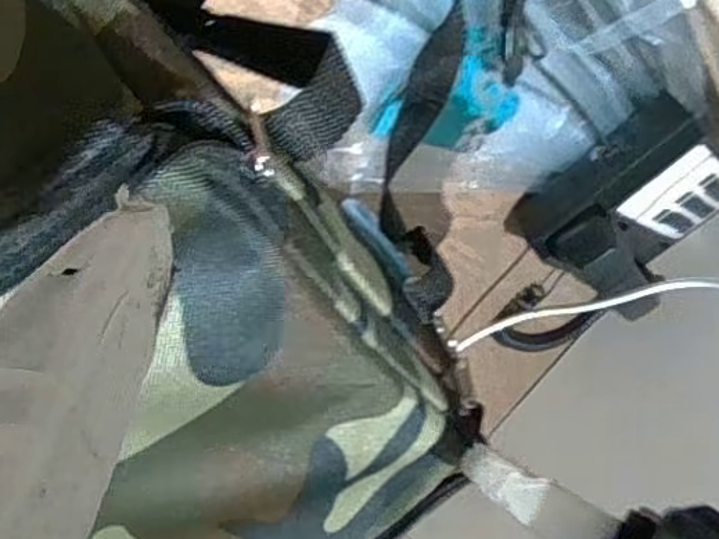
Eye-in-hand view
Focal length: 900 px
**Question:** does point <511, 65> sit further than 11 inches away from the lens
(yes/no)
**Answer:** yes

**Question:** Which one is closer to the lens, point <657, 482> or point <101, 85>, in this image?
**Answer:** point <101, 85>

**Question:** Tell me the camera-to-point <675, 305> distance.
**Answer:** 32.9 inches

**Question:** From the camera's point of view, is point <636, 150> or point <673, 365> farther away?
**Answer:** point <673, 365>

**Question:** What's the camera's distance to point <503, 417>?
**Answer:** 35.8 inches

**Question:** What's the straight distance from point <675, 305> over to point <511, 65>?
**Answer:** 16.9 inches

